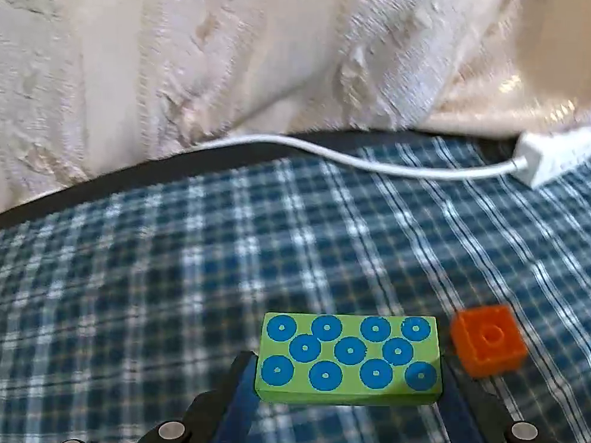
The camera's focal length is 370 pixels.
Lengthwise, the green block comes in at around 58 mm.
Of the two, the orange brick and the white power strip at (551, 156), the one nearest the camera is the orange brick.
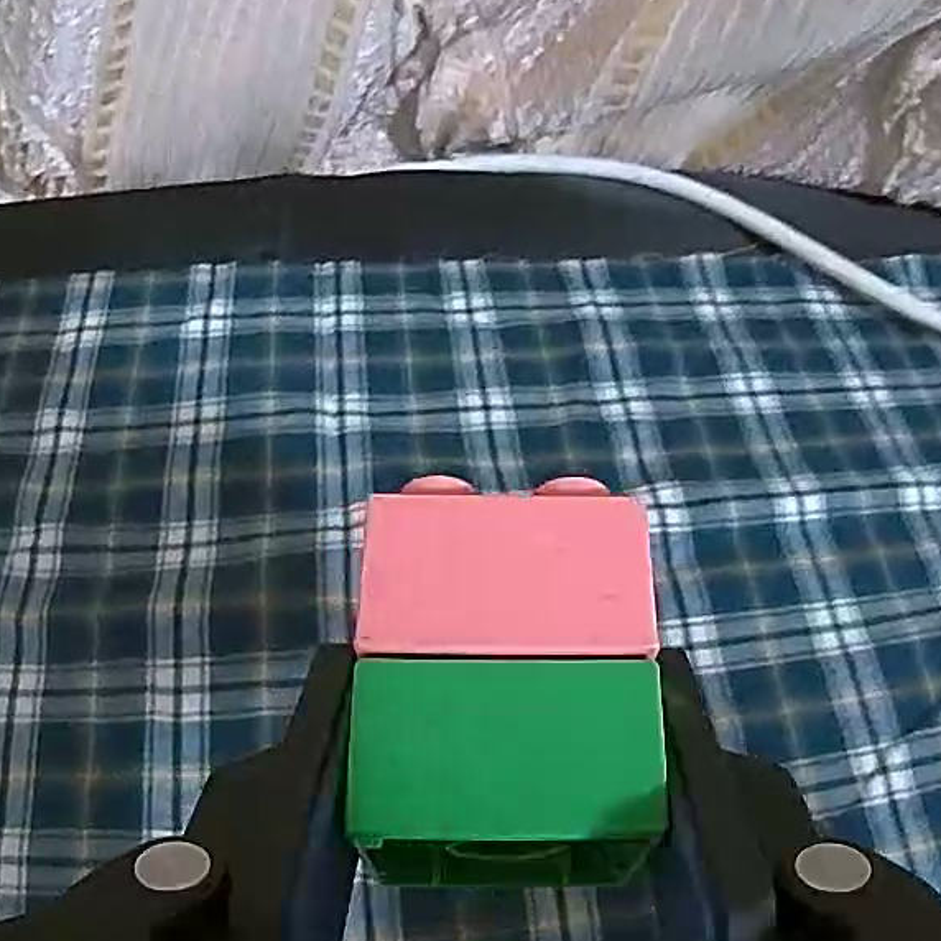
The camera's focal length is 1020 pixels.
Lengthwise, the pink brick at (459, 574) comes in at around 31 mm.
